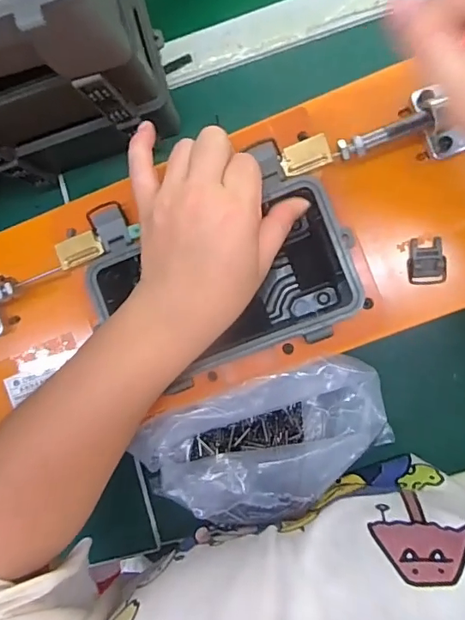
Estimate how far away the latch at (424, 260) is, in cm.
34.4
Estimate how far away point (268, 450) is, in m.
0.34
